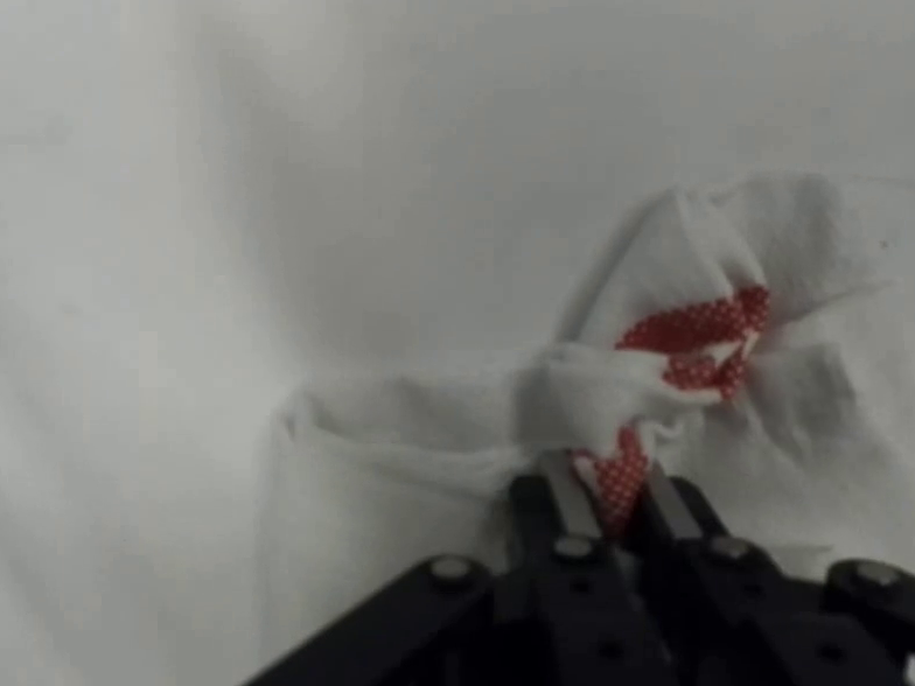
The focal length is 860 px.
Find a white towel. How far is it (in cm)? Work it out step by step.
Pixel: (725, 370)
Edges: (274, 443), (908, 369)
Size in the image = √((908 − 274)² + (443 − 369)²) = 638 px
Physical size ≈ 13.2 cm
Depth = focal length × physical size / size in the image = 860 × 13.2 / 638 = 17.8 cm
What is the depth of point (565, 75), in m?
0.161
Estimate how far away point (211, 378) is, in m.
0.182
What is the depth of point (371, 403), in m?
0.180
